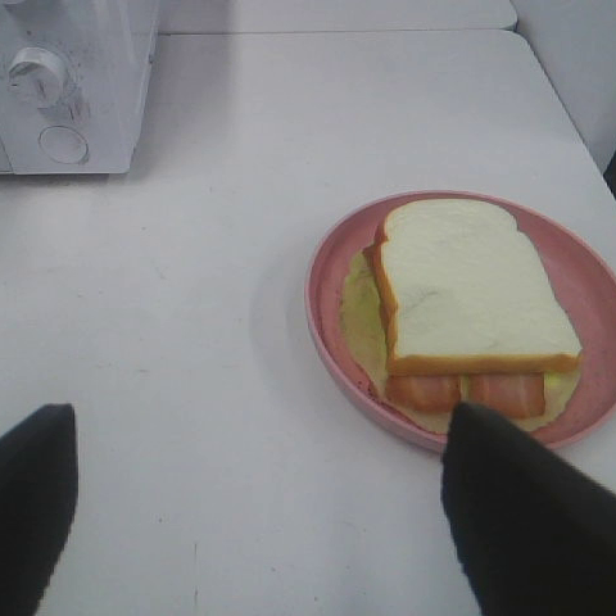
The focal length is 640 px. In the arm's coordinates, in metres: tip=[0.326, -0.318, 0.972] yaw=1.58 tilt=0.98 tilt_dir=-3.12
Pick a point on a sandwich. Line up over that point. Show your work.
Sandwich: pixel (467, 288)
Going straight down, the gripper lands: below the image
Offset right in the image ≈ 0.128 m
Offset up in the image ≈ 0.181 m
Image right, in the arm's axes = (cos(yaw), sin(yaw)) = (cos(1.58), sin(1.58)) = (-0.009, 1.000)
Image up, in the arm's axes = (-sin(yaw), cos(yaw)) = (-1.000, -0.009)
Move = offset right * image right + offset up * image up = 0.128 * (-0.009, 1.000) + 0.181 * (-1.000, -0.009) = (-0.182, 0.126) m
Target = tip + move = (0.326, -0.318) + (-0.182, 0.126) = (0.144, -0.192) m
Distance to move = sqrt((-0.182)^2 + 0.126^2) = 0.221 m
Lined up before the move (within 0.02 m)? 0.221 >= 0.02, so no
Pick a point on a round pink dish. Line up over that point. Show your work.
Round pink dish: pixel (324, 309)
Going straight down, the gripper lands: below the image
Offset right in the image ≈ 0.044 m
Offset up in the image ≈ 0.190 m
Image right, in the arm's axes = (cos(yaw), sin(yaw)) = (cos(1.58), sin(1.58)) = (-0.009, 1.000)
Image up, in the arm's axes = (-sin(yaw), cos(yaw)) = (-1.000, -0.009)
Move = offset right * image right + offset up * image up = 0.044 * (-0.009, 1.000) + 0.190 * (-1.000, -0.009) = (-0.190, 0.042) m
Target = tip + move = (0.326, -0.318) + (-0.190, 0.042) = (0.136, -0.276) m
Distance to move = sqrt((-0.190)^2 + 0.042^2) = 0.195 m
Lined up before the move (within 0.02 m)? 0.195 >= 0.02, so no
